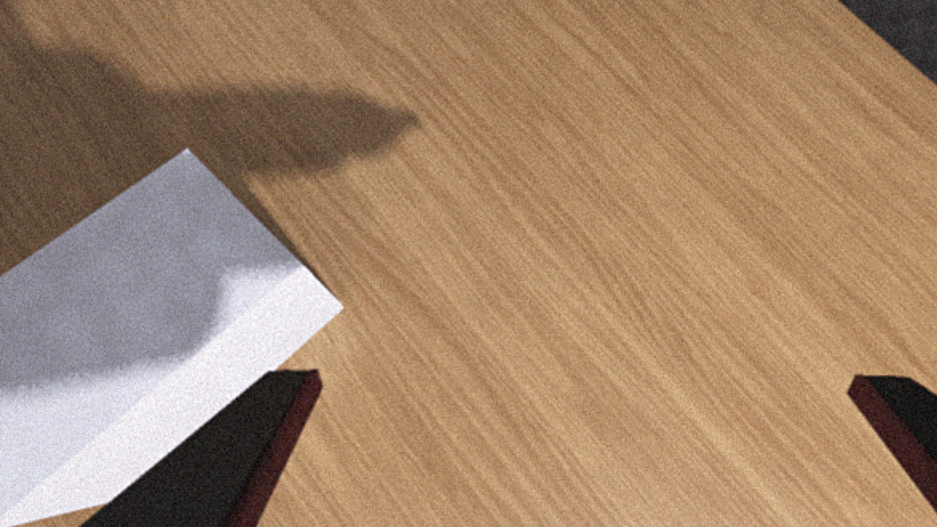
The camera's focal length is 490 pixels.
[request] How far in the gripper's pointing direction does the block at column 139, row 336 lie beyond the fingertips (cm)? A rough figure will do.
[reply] 4 centimetres.
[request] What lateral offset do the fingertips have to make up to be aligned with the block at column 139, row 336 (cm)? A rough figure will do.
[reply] Left by 12 centimetres.
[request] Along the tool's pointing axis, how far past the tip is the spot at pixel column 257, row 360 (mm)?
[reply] 69 millimetres.
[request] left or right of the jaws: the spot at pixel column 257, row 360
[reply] Left.
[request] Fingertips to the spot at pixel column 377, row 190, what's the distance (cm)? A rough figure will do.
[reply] 17 centimetres.
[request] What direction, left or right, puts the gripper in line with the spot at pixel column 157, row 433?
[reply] Left.
